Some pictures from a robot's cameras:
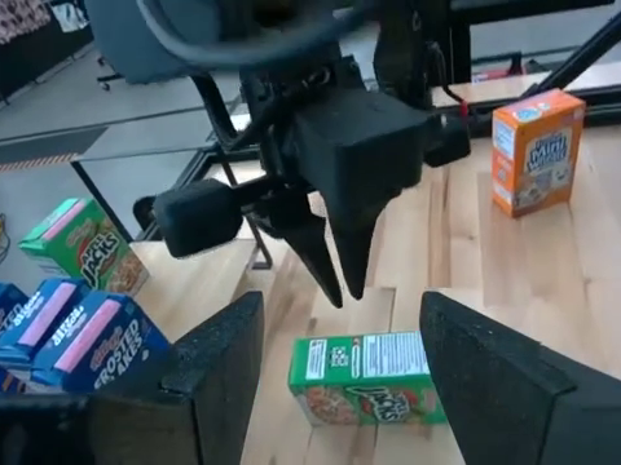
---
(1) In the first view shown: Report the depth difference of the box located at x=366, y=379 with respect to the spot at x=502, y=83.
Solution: -15.4 in
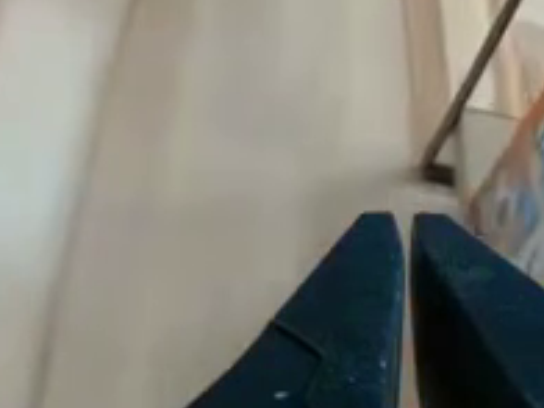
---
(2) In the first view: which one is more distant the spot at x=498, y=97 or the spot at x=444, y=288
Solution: The spot at x=498, y=97
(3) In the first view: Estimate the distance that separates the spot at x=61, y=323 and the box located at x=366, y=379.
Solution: 8.9 in
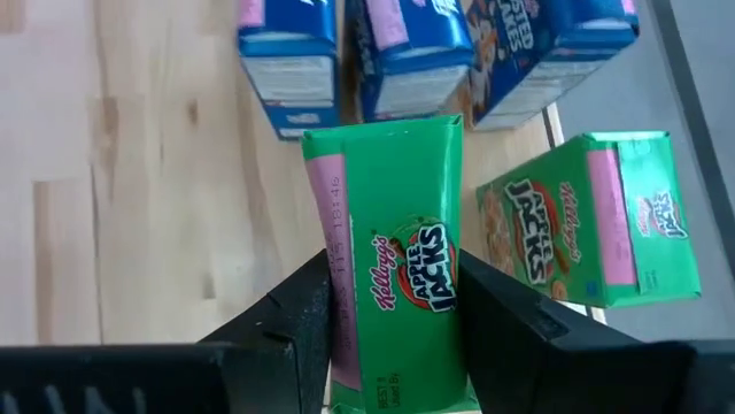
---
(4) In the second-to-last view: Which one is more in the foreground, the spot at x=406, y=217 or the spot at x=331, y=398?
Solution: The spot at x=331, y=398
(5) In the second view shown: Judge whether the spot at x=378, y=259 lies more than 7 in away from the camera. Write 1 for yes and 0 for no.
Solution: 0
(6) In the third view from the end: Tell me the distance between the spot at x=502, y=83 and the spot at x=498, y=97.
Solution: 1.9 in
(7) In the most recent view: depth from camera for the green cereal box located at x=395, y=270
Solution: 3.3 in
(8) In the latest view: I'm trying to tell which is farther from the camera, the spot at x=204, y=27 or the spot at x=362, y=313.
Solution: The spot at x=204, y=27
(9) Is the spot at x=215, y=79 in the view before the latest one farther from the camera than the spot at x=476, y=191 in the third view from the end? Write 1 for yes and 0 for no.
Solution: 0
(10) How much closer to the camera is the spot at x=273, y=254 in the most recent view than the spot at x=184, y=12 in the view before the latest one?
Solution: 5.8 in
